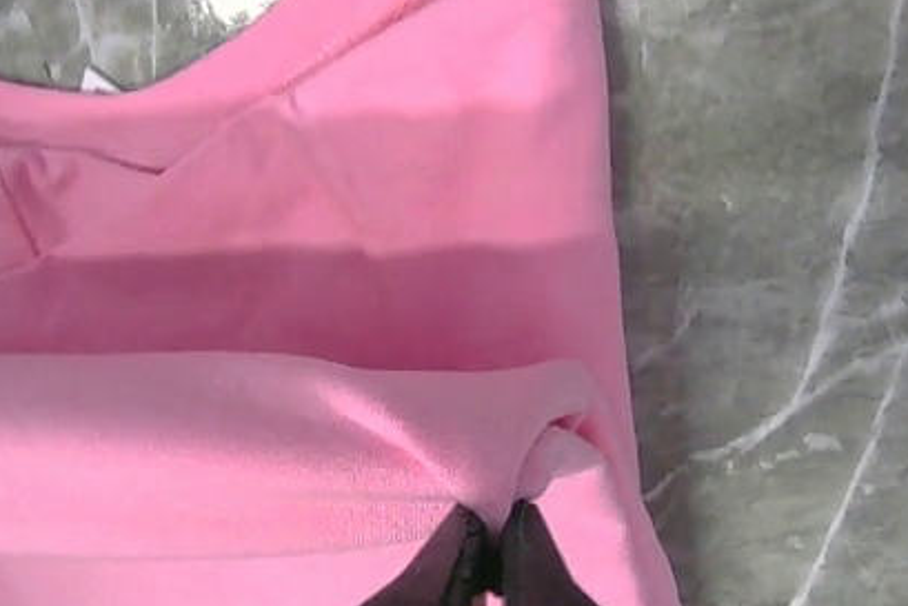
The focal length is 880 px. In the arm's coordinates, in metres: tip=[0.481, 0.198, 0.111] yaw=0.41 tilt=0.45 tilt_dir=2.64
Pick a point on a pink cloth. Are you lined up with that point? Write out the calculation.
Pink cloth: at (271, 305)
Going straight down, the gripper lands at: (565, 395)
Error right in the picture ≈ -0.090 m
Error up in the picture ≈ -0.002 m
Picture right, in the arm's axes = (cos(yaw), sin(yaw)) = (cos(0.41), sin(0.41)) = (0.917, 0.399)
Picture up, in the arm's axes = (-sin(yaw), cos(yaw)) = (-0.399, 0.917)
Move = error right × picture right + error up × picture up = -0.090 × (0.917, 0.399) + (-0.002) × (-0.399, 0.917) = (-0.082, -0.038) m
Target = tip + move = (0.481, 0.198) + (-0.082, -0.038) = (0.399, 0.160) m
Distance to move = √((-0.082)² + (-0.038)²) = 0.090 m
Lined up (within 0.02 m)? 0.090 ≥ 0.02, so no
